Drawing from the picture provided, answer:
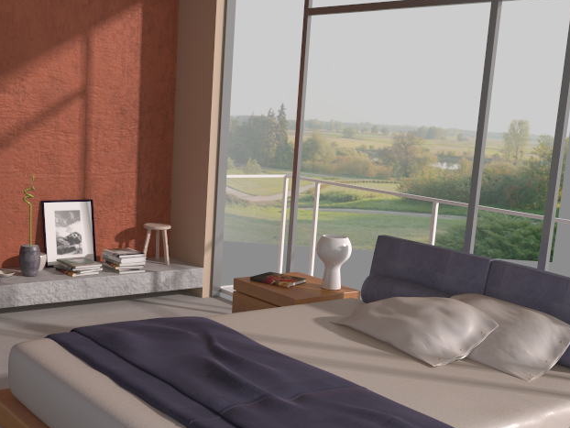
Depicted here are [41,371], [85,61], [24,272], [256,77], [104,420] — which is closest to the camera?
[104,420]

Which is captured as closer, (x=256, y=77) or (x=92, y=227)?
(x=92, y=227)

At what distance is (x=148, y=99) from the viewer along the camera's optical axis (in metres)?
7.18

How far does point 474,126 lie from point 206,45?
17.9 m

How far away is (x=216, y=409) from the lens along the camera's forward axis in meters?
2.93

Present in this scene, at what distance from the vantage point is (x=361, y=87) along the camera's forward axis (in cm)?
2365

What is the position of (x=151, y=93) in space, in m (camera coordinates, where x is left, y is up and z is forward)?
(1.18, 1.05, 7.19)

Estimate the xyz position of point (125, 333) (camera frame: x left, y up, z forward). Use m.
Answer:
(0.74, -0.55, 3.73)

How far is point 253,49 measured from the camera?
23.5m

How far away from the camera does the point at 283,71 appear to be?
23.6m

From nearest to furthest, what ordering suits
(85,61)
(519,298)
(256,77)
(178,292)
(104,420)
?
1. (104,420)
2. (519,298)
3. (85,61)
4. (178,292)
5. (256,77)

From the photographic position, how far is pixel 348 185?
22.7ft

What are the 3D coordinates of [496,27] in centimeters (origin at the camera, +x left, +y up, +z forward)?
(-122, 108, 486)

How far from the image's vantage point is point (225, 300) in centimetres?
711

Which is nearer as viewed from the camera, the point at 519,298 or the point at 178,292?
the point at 519,298

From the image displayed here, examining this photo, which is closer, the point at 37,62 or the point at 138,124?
the point at 37,62

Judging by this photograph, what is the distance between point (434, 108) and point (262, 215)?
5.82 meters

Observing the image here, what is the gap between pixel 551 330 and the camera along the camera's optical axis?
3.86m

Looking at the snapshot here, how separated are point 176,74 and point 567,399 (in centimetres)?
490

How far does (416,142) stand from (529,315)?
20234 mm

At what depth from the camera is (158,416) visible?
2.90 meters

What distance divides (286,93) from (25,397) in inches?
814

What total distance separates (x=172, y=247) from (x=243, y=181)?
16563mm
